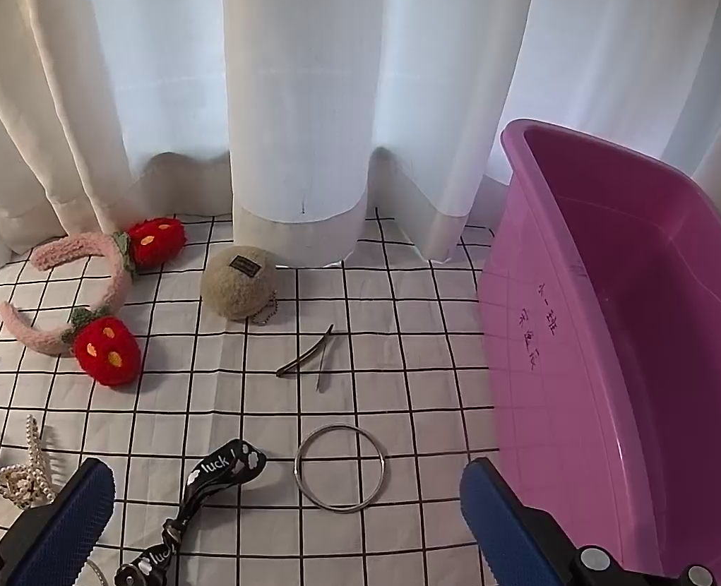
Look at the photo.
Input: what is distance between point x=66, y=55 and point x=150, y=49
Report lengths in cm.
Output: 8.2
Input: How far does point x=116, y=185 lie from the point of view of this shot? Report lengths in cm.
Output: 37.7
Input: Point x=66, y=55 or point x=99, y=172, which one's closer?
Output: point x=66, y=55
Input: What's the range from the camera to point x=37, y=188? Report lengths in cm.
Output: 37.1
